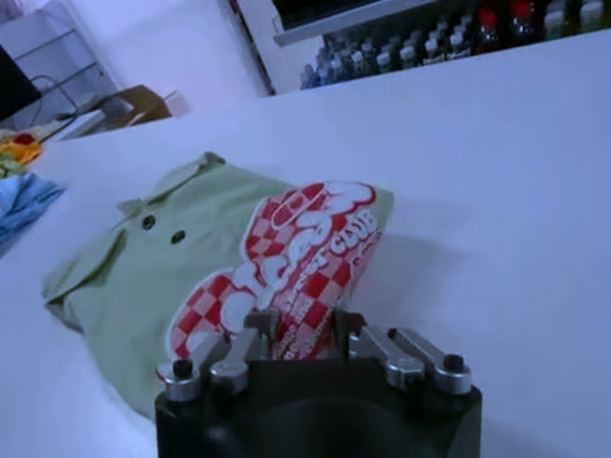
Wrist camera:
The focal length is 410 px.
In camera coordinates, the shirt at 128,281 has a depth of 34 cm.
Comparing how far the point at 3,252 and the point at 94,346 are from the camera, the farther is the point at 3,252.
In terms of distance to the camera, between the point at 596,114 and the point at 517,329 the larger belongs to the point at 596,114.
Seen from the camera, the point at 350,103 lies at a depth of 49 cm.
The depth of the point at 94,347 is 31 cm.
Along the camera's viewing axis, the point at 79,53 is 280 cm out.
